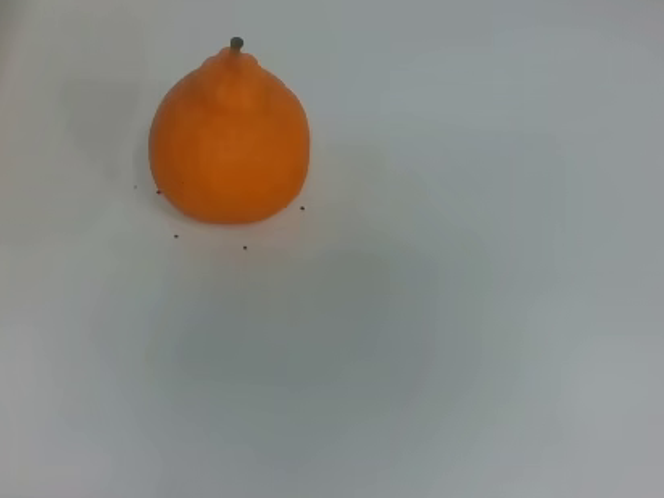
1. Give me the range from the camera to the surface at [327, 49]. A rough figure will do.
59 centimeters.
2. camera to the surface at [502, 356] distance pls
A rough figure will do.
45 centimeters.
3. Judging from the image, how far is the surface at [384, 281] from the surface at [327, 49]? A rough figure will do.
18 centimeters.
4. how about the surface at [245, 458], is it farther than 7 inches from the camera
Yep.
